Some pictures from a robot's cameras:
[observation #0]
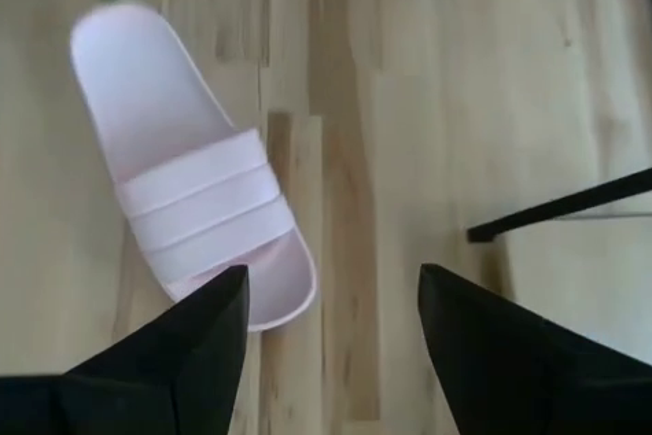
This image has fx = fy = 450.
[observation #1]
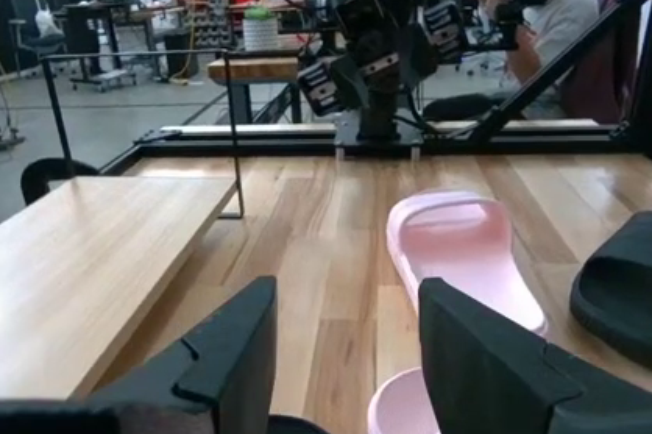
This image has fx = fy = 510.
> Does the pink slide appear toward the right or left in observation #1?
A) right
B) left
A) right
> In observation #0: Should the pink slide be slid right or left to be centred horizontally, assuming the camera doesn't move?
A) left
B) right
B) right
